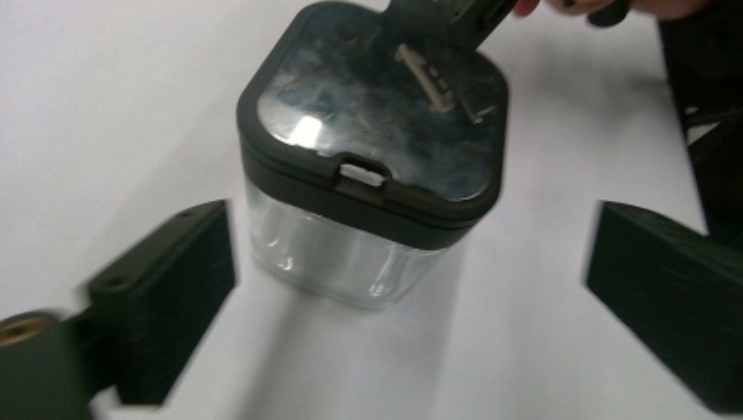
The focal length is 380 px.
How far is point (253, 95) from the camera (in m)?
0.101
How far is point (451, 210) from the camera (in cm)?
9.4
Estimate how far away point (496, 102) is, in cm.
12.0
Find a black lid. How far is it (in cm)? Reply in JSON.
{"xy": [344, 156], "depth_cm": 9.5}
